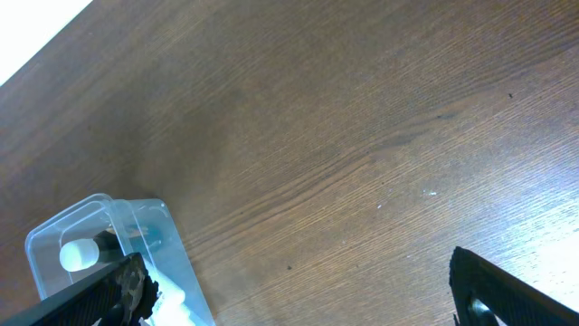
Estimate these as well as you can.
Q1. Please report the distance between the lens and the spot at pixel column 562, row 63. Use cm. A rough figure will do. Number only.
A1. 28

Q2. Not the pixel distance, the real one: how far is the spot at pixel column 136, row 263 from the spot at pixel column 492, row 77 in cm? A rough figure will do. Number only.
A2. 35

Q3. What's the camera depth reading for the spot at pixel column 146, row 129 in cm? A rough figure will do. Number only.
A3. 41

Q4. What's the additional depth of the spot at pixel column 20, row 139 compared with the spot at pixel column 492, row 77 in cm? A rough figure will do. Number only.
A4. 18

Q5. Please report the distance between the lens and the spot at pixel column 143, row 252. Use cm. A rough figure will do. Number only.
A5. 32

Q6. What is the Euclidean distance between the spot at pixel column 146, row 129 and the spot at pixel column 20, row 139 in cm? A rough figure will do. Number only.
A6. 25

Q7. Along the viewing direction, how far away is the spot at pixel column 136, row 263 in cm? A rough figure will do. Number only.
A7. 8

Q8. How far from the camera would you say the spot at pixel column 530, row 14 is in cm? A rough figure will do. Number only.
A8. 29

